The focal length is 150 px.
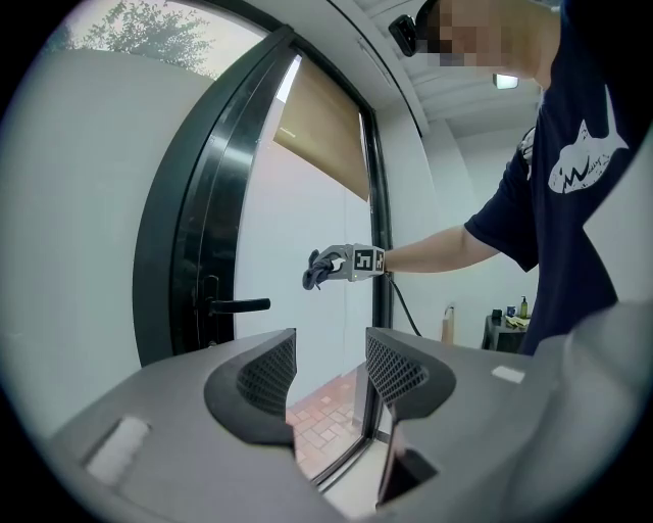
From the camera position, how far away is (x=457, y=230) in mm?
315

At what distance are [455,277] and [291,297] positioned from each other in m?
1.168

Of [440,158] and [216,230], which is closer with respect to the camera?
[216,230]

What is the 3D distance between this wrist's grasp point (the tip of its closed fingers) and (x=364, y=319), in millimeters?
689

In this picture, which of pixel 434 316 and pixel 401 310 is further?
pixel 401 310

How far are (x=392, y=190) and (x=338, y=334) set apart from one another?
916 mm

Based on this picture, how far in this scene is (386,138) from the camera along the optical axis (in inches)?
37.64

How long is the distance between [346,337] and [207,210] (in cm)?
63.7

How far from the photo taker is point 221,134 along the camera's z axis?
24.5 cm

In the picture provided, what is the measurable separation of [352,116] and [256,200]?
0.935 metres

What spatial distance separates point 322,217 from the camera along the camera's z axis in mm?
549

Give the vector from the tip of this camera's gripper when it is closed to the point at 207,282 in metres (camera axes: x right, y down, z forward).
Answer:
(-0.237, -0.007, 0.138)

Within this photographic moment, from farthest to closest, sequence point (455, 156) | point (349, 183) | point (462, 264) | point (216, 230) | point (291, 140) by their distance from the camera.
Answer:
1. point (455, 156)
2. point (349, 183)
3. point (291, 140)
4. point (462, 264)
5. point (216, 230)

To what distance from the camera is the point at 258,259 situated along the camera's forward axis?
1.186 feet

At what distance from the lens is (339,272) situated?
429mm

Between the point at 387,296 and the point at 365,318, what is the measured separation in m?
0.216

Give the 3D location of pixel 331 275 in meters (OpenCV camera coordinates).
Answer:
(0.009, 0.049, 0.439)

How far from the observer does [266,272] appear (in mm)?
376

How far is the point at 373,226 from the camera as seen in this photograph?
0.867 metres

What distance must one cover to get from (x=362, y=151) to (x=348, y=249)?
0.781 m

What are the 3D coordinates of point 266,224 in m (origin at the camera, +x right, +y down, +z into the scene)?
(-0.160, -0.089, 0.382)

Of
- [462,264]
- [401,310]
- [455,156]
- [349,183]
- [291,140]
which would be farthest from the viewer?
[455,156]

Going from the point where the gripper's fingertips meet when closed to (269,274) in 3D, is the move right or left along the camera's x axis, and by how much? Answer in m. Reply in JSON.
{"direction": "left", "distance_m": 0.158}

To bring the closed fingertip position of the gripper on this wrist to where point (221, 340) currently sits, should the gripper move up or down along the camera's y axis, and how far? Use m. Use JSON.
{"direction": "down", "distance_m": 0.118}

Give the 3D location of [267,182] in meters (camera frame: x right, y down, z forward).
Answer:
(-0.166, -0.210, 0.384)

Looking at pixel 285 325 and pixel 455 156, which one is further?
pixel 455 156

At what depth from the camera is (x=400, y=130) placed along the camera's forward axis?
892mm
